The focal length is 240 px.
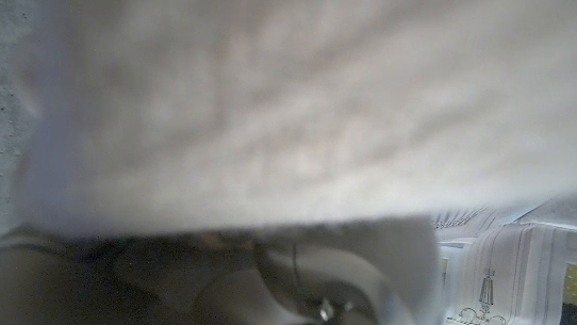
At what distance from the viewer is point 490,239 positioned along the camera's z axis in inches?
20.62

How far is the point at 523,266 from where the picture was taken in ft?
1.68

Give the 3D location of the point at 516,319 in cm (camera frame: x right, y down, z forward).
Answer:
(44.7, 28.6, 51.1)

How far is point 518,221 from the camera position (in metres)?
0.50

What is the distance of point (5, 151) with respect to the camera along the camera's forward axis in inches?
10.37

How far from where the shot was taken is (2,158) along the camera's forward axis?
0.26 meters

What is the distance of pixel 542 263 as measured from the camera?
0.51 meters

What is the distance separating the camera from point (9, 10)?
0.843ft

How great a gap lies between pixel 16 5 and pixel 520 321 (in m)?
0.95

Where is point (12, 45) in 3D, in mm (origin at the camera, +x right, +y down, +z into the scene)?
(-343, -134, 262)

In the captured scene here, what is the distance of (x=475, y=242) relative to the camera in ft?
1.74

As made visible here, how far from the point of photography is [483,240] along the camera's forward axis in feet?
1.72

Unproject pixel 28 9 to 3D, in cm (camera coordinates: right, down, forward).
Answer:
(-33.8, -18.4, 27.6)
